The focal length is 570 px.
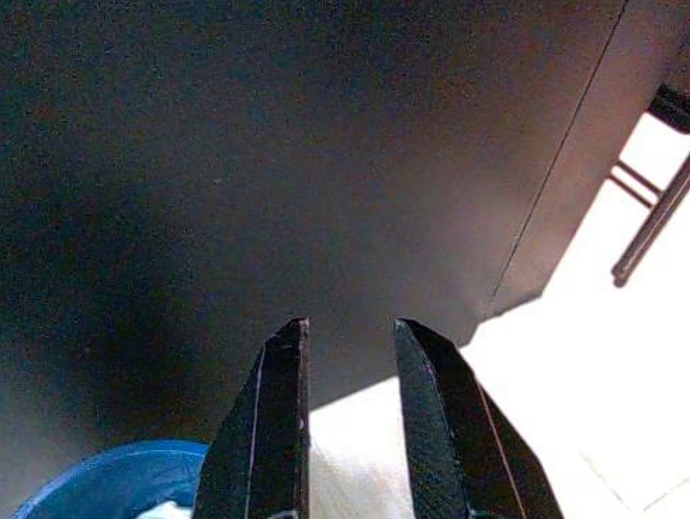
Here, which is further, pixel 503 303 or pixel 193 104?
pixel 503 303

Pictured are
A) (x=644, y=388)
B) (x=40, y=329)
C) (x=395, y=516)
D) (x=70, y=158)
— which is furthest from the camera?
(x=644, y=388)

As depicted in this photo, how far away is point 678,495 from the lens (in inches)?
31.71

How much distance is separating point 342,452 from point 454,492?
0.765m

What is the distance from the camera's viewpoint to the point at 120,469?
50.7cm

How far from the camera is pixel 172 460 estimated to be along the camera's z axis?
0.520 meters

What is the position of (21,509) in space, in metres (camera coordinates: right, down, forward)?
(-0.274, 0.212, 0.462)

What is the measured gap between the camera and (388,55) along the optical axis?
0.427 meters

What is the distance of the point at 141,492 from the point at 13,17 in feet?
1.482

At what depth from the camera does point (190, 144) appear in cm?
39.0

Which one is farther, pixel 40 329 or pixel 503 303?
pixel 503 303

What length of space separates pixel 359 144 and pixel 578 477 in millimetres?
605

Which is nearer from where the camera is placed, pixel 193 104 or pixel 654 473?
pixel 193 104

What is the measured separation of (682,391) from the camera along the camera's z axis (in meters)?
0.916

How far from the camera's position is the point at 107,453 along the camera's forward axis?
49.3cm

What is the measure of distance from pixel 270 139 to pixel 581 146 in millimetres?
430

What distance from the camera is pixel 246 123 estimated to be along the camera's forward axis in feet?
1.320

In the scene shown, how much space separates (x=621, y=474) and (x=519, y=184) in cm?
45.0

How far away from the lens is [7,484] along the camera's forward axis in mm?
587

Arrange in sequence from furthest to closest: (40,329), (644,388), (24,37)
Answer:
(644,388), (40,329), (24,37)

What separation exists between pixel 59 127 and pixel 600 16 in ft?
1.533

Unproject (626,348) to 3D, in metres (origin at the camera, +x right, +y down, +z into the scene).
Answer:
(0.458, 0.145, 0.963)

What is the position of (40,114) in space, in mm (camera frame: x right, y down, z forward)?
(-179, -85, 322)
